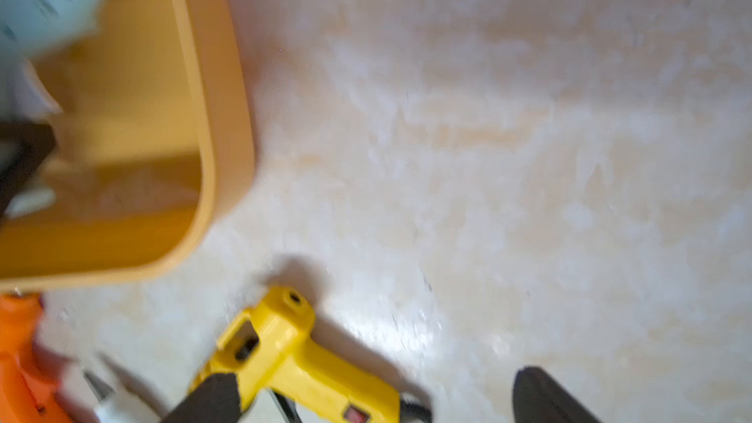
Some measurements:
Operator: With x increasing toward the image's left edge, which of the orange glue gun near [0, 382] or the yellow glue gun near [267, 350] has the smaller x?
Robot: the yellow glue gun
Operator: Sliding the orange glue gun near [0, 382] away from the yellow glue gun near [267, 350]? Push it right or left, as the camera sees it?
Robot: left
